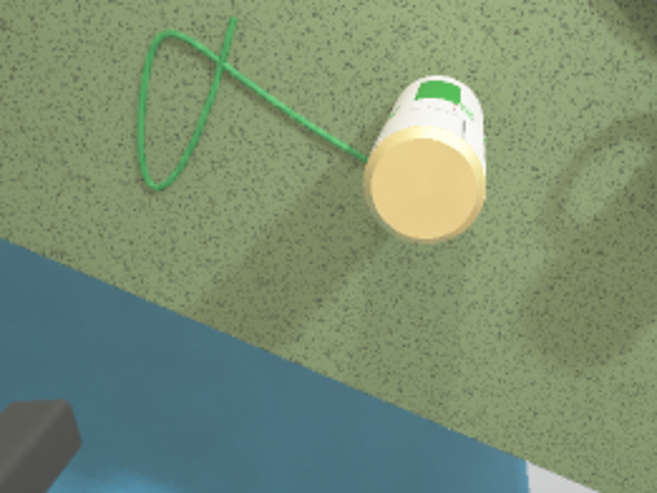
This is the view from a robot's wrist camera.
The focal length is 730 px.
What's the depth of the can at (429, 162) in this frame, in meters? 0.306 meters
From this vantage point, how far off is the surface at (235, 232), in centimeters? 48.5 centimeters
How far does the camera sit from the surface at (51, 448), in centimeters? 12.0 centimeters
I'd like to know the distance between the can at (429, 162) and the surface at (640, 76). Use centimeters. 17.8 centimeters
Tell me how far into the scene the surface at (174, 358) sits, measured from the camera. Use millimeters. 987 millimeters
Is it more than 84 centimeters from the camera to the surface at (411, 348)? no
